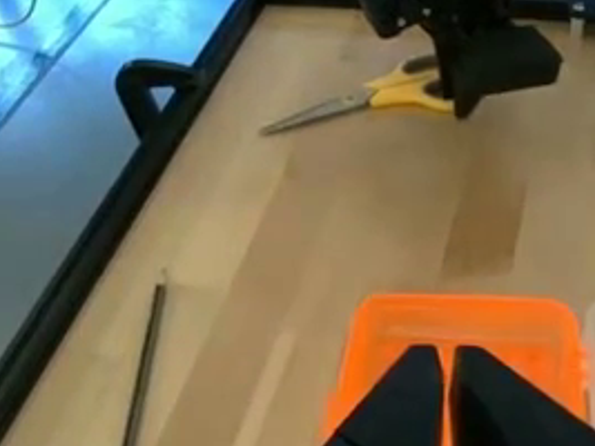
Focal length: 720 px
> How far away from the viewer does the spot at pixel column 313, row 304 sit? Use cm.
48.5 cm.
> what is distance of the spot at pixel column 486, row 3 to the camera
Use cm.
49.1 cm.
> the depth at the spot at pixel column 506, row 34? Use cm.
49.6 cm.
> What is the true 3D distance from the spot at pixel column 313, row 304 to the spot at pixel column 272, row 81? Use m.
0.251 m.
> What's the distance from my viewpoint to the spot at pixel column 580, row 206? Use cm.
49.7 cm.
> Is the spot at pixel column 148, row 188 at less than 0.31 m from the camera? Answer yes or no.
No.
